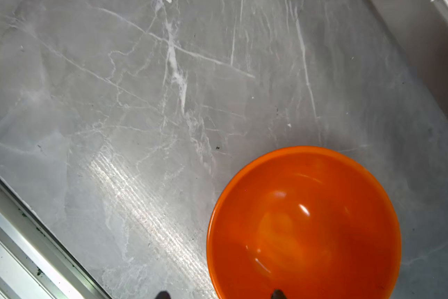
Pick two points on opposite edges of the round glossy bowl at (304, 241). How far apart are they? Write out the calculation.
Real size ~ 11.1 cm
Edges: (206, 238), (401, 253)
Apparent size = sqrt((401 - 206)**2 + (253 - 238)**2) = 196 px
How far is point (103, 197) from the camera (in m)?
0.195
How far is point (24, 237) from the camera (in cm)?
19.9
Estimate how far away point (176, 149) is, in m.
0.193
